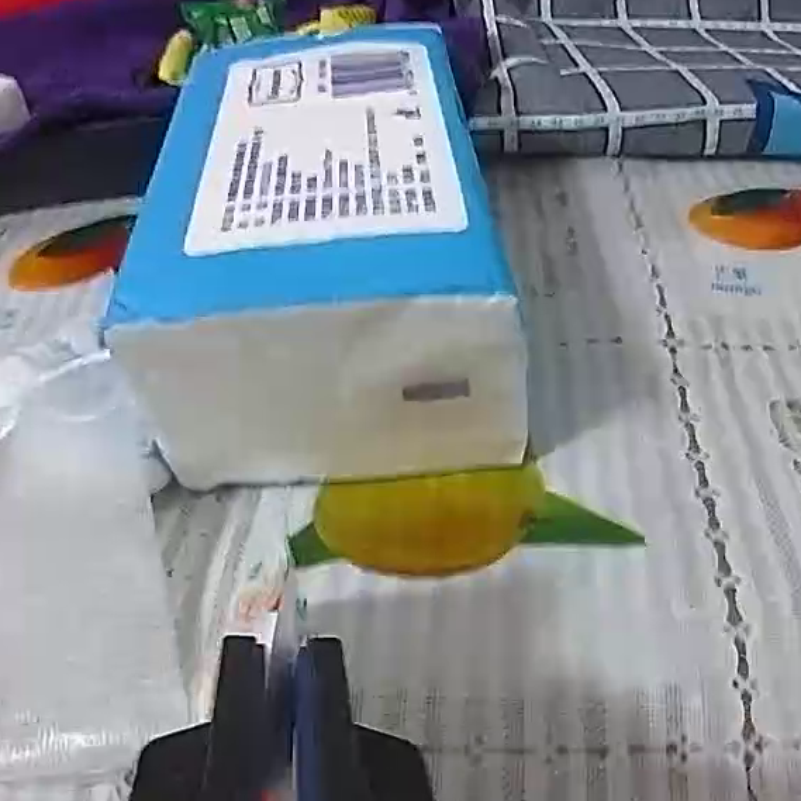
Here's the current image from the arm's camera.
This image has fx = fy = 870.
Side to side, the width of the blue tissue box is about 8.4 cm.
